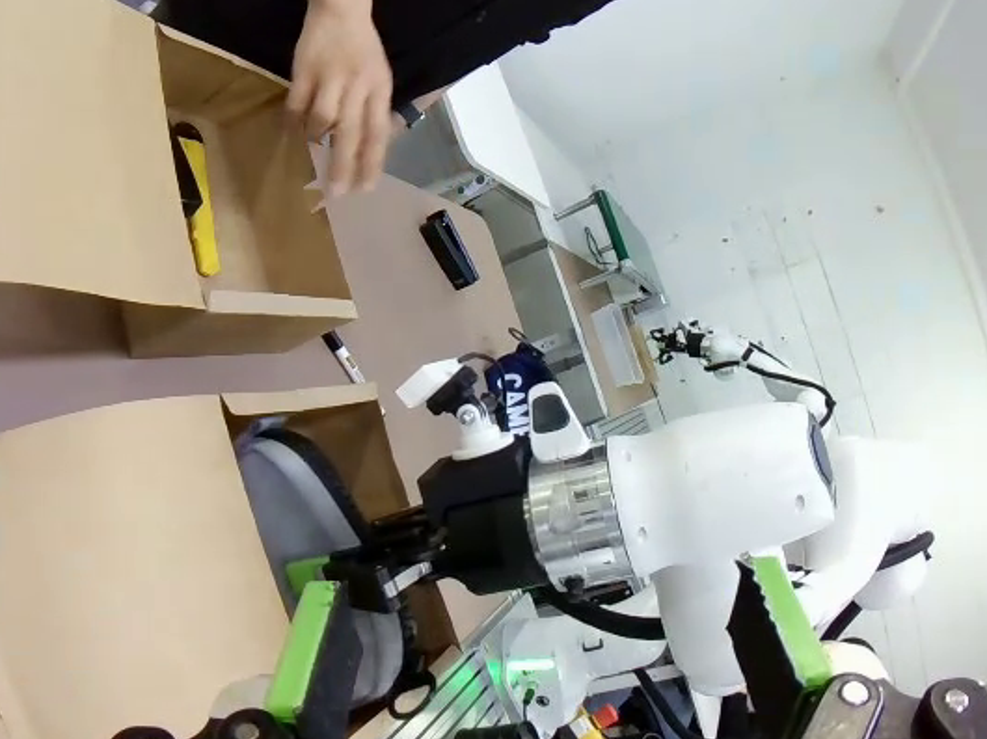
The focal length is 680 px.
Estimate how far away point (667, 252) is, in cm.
335.2
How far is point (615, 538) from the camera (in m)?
0.372
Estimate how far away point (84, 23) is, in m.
0.302
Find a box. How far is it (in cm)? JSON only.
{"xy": [67, 162], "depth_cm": 28.4}
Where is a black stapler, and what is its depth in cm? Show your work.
Pixel: (451, 246)
Edge pixels: (429, 214), (467, 285)
Apparent size = √((467 - 429)² + (285 - 214)²) = 81 px
True size ≈ 12.1 cm
Depth = focal length × true size / apparent size = 680 × 12.1 / 81 = 101.6 cm
